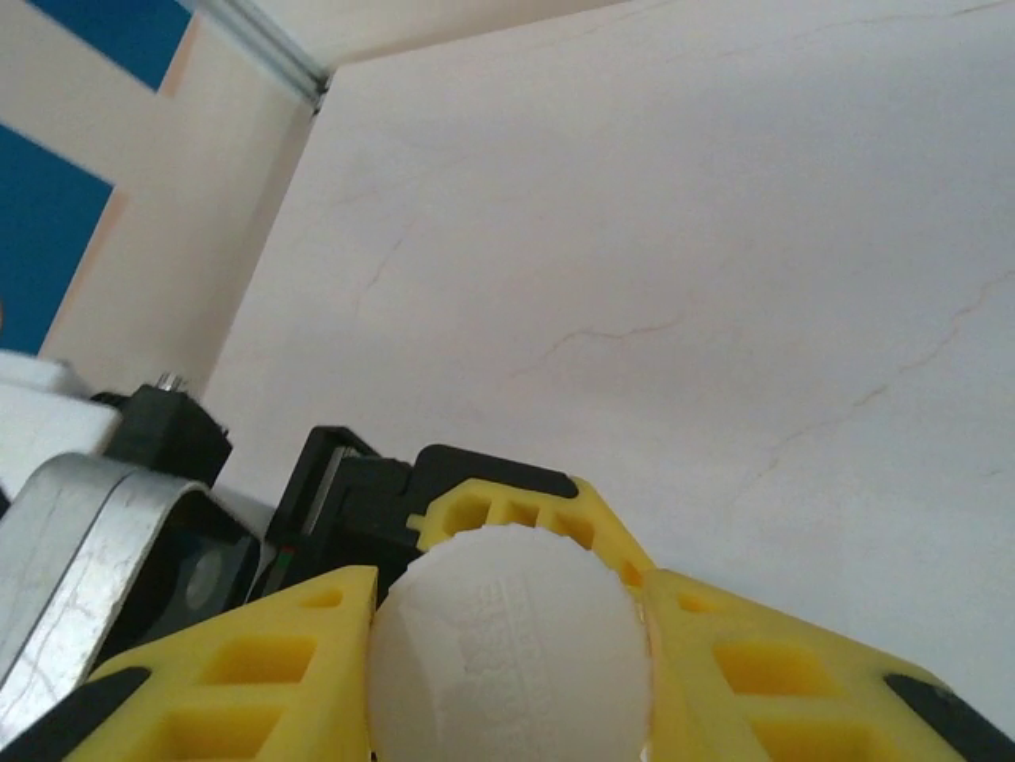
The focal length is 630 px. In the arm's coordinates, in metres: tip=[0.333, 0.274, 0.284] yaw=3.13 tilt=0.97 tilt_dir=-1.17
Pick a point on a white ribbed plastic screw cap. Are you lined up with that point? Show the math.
White ribbed plastic screw cap: pixel (509, 643)
Spot straight below the gripper: (513, 604)
Offset right in the image ≈ 0.008 m
Offset up in the image ≈ -0.005 m
Image right, in the arm's axes = (cos(yaw), sin(yaw)) = (cos(3.13), sin(3.13)) = (-1.000, 0.012)
Image up, in the arm's axes = (-sin(yaw), cos(yaw)) = (-0.012, -1.000)
Move = offset right × image right + offset up × image up = 0.008 × (-1.000, 0.012) + (-0.005) × (-0.012, -1.000) = (-0.008, 0.005) m
Goal = tip + move = (0.333, 0.274) + (-0.008, 0.005) = (0.325, 0.279) m
Length of the move = √((-0.008)² + 0.005²) = 0.009 m
Lined up (within 0.02 m)? 0.009 < 0.02, so yes
